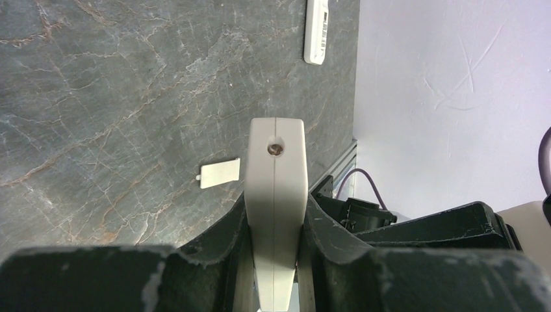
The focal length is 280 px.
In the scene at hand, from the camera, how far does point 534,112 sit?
1.857 ft

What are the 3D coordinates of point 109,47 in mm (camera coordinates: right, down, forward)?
(-115, -74, 187)

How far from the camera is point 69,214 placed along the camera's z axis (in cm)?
18.3

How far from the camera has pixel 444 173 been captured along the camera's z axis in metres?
0.697

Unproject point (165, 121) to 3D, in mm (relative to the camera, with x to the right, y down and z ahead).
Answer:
(-96, -30, 235)

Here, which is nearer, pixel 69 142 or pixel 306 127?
pixel 69 142

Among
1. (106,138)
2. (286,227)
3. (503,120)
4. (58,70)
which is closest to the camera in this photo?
(286,227)

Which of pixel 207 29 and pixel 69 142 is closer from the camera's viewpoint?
pixel 69 142

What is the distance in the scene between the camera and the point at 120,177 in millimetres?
209

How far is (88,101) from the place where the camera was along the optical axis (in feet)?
0.597

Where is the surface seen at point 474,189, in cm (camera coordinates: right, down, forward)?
(47.2, 7.9, 67.7)

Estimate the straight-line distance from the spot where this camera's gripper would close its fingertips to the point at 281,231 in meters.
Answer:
0.042

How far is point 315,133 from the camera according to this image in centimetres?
52.2

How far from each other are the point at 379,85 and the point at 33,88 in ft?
2.216

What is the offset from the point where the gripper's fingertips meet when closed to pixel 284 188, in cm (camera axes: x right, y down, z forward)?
(0.4, -0.8, -5.5)

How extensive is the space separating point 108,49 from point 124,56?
0.037 feet

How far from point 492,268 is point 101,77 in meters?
0.221

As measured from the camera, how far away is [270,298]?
6.20 inches

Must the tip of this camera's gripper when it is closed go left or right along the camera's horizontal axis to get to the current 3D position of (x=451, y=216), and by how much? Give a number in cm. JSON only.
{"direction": "right", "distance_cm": 11.3}

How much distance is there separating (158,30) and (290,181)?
0.617 ft

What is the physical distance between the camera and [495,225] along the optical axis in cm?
16.5

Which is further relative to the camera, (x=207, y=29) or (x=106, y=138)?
(x=207, y=29)

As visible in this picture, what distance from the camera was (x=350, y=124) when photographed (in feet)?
2.330

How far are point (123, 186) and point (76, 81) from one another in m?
0.080

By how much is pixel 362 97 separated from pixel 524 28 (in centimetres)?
33.0

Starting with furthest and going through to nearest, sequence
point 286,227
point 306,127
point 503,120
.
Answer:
point 503,120 > point 306,127 > point 286,227

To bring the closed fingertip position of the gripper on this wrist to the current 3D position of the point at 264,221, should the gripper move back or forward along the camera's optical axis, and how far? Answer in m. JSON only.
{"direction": "back", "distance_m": 0.046}
